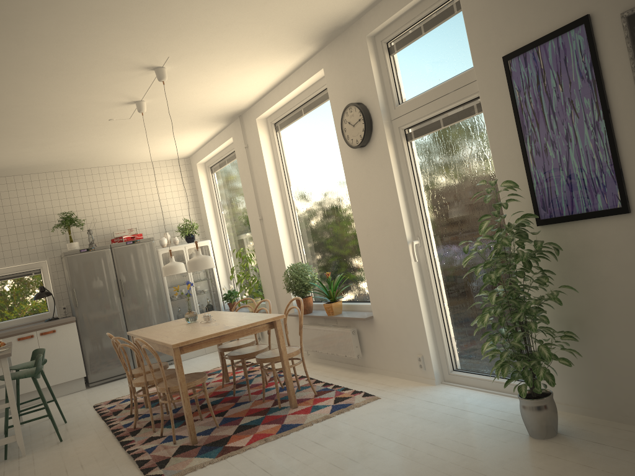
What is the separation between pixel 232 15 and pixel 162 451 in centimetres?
308

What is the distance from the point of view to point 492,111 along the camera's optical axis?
10.9 ft

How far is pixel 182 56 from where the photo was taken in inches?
170

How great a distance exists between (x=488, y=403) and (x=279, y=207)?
10.9 ft

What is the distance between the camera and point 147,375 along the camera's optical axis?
15.5ft

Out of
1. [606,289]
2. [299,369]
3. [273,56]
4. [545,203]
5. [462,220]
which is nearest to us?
[606,289]

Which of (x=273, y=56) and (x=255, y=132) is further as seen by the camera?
(x=255, y=132)

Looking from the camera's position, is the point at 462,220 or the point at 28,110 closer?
the point at 462,220

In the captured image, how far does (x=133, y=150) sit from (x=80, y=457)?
411 centimetres

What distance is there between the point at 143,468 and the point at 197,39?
3028 mm

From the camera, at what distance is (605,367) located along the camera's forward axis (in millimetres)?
2960

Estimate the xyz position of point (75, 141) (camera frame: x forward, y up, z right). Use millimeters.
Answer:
(6161, 1042, -2706)

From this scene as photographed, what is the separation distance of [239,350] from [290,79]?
2.65 metres

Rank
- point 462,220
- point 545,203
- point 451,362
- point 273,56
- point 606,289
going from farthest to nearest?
1. point 273,56
2. point 451,362
3. point 462,220
4. point 545,203
5. point 606,289

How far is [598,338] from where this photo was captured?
9.75 ft

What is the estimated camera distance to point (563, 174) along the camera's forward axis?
9.73 feet

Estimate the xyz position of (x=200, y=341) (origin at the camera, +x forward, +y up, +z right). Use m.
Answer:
(4.08, -0.80, -0.87)

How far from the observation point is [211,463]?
3.53 m

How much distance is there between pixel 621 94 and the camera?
8.67 ft

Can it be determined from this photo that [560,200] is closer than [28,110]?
Yes

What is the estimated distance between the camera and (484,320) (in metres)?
2.94

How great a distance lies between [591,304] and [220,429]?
276 cm

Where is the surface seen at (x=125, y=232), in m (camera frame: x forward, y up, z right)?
(7.45, 0.02, -2.60)
